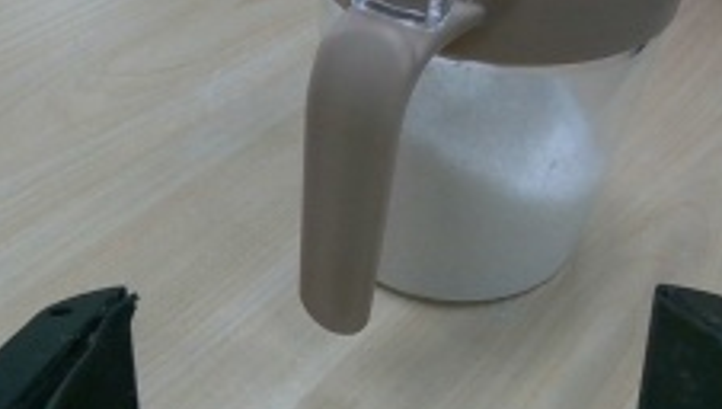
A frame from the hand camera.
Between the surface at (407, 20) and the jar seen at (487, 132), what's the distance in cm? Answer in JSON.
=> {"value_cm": 4.0}
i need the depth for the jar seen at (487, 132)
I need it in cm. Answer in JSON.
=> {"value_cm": 15.4}
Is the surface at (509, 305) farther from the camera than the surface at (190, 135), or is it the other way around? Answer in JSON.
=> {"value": "surface at (190, 135)"}
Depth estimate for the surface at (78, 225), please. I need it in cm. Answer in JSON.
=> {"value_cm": 20.6}
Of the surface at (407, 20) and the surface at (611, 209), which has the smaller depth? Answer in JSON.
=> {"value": "surface at (407, 20)"}
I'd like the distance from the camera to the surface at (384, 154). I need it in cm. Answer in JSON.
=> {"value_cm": 12.6}
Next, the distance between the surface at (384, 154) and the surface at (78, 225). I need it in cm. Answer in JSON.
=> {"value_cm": 12.1}
